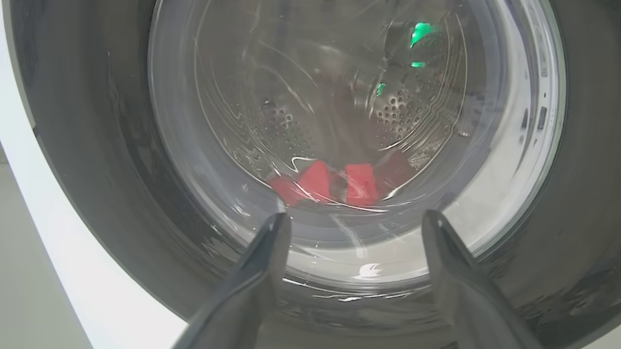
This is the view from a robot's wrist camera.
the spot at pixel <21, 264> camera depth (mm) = 707
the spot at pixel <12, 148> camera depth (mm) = 320
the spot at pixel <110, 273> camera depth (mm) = 383
